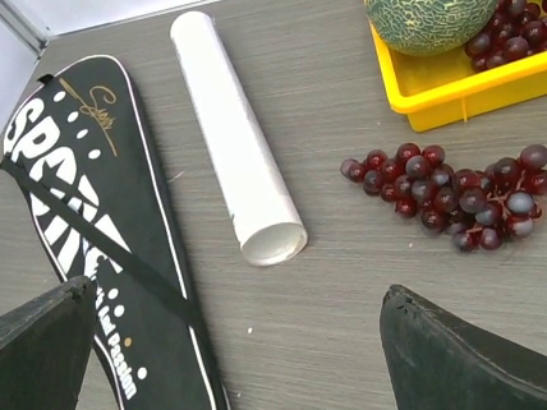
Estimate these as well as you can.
| camera depth of the point at x=9, y=139 | 776 mm |
| true distance the point at x=127, y=383 to the point at x=257, y=166 | 248 mm |
| proximity winner the point at x=224, y=105 vs the point at x=127, y=383 | the point at x=127, y=383 |
| the point at x=257, y=166 camera range | 509 mm |
| 3D dist the point at x=237, y=359 to the point at x=9, y=139 | 550 mm |
| the point at x=237, y=359 z-depth | 474 mm |
| nearest pick (the point at x=488, y=337, the point at x=369, y=397) | the point at x=488, y=337 |
